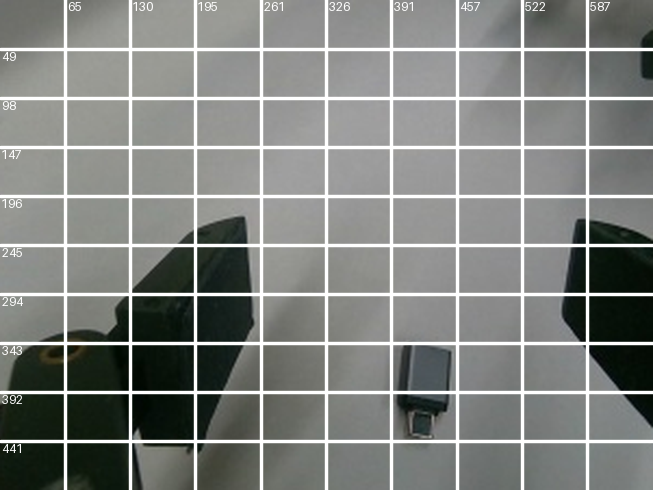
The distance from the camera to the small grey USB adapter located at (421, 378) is 0.136 m.
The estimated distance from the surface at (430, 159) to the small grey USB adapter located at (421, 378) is 0.087 m.
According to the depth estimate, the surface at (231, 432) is 0.129 m from the camera.
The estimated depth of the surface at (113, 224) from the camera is 0.147 m.
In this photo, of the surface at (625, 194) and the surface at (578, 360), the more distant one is the surface at (625, 194).
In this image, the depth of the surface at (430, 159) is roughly 0.183 m.
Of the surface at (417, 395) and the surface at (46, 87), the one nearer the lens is the surface at (417, 395).
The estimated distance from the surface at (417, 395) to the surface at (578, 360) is 0.066 m.
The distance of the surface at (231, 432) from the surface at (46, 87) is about 0.129 m.
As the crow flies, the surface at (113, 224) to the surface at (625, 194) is 0.202 m.
